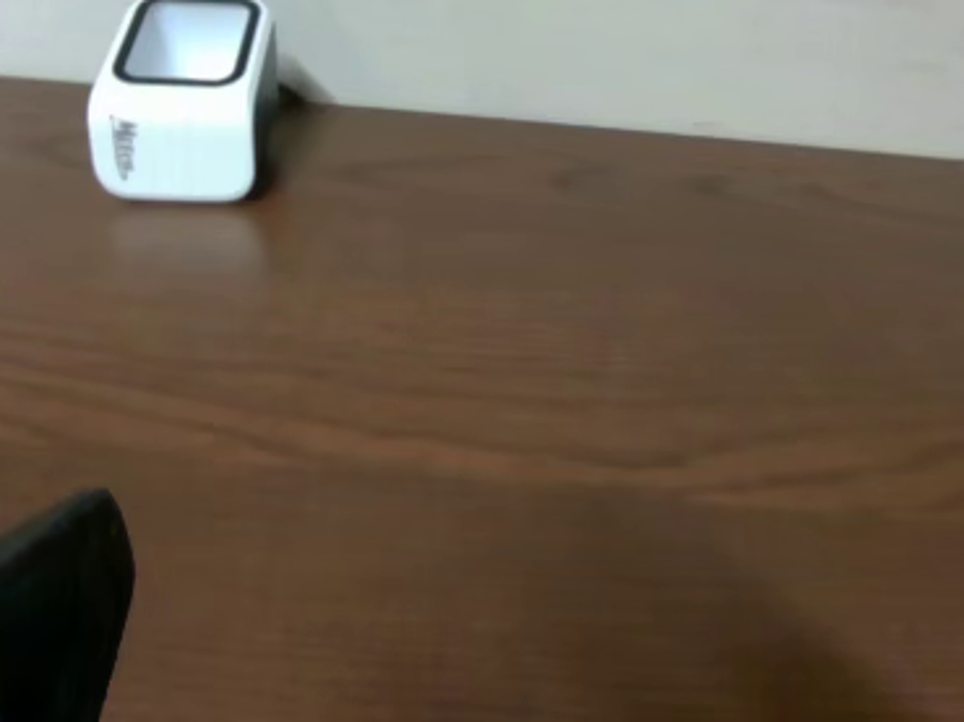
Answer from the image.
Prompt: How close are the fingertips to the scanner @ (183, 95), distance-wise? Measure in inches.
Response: I'd put it at 16.4in.

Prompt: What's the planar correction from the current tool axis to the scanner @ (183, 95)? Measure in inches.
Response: Shift 7.5in left and 1.6in down.

